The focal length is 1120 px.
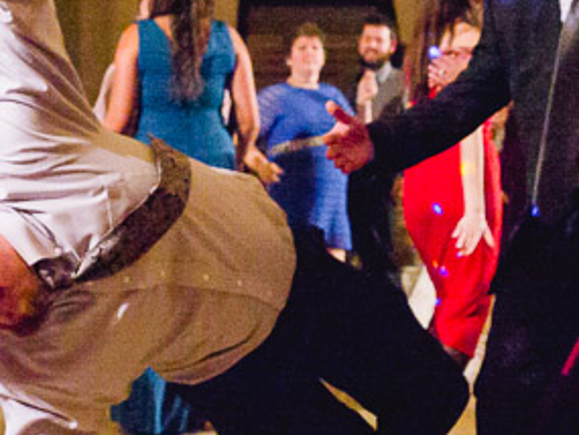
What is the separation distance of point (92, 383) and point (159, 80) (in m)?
2.02

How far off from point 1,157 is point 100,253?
0.73 feet

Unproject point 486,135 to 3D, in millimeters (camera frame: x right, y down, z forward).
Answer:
(599, -248, 3668)

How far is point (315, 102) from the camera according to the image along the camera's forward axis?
460 cm

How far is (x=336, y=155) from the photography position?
2.26 meters

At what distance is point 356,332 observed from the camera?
7.09 feet

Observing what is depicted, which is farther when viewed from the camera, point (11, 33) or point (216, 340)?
point (216, 340)

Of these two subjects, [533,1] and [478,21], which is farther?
[478,21]

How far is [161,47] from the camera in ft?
11.9

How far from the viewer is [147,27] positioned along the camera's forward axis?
143 inches

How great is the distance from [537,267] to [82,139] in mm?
930

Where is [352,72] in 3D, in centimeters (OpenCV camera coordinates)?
(46, -110, 894)

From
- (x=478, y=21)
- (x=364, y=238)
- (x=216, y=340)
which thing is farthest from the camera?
(x=478, y=21)

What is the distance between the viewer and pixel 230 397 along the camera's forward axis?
7.09 ft

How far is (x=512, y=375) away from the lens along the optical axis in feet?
7.23

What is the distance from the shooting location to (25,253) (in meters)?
1.68

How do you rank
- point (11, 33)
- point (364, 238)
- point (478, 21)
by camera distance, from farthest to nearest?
point (478, 21), point (364, 238), point (11, 33)

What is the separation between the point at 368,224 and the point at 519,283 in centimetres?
36

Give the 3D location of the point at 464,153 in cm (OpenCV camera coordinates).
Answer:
(49, -18, 340)

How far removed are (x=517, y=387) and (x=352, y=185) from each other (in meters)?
0.51

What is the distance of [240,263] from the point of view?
6.46ft

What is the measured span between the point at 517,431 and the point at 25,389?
99 cm

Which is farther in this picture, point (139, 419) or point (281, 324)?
point (139, 419)
